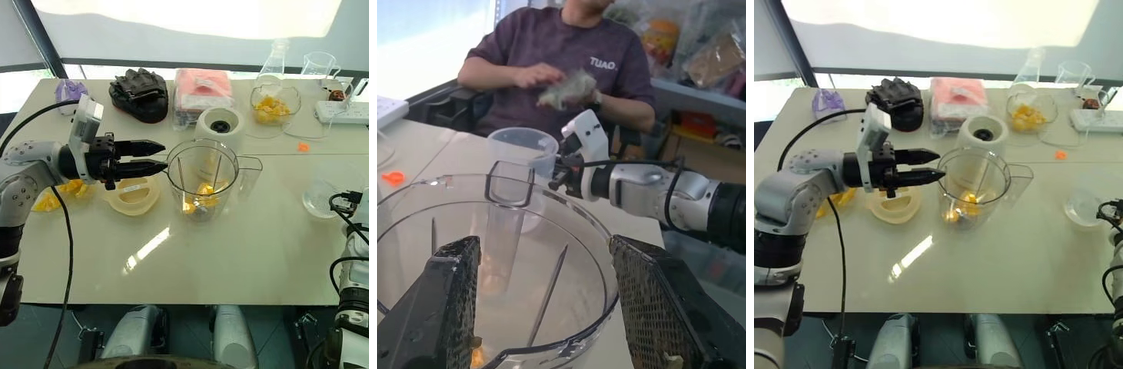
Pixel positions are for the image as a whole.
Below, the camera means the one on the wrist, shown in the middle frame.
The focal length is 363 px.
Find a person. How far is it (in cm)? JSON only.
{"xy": [558, 64], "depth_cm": 102.7}
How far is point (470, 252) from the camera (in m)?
0.093
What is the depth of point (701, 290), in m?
0.069
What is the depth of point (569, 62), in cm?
102.2
